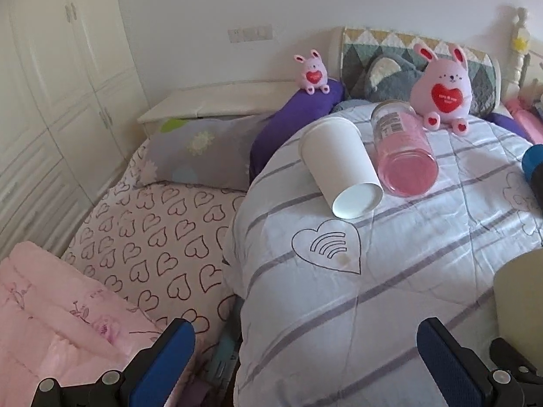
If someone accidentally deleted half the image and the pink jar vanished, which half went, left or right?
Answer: Right.
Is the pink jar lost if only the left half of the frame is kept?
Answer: Yes.
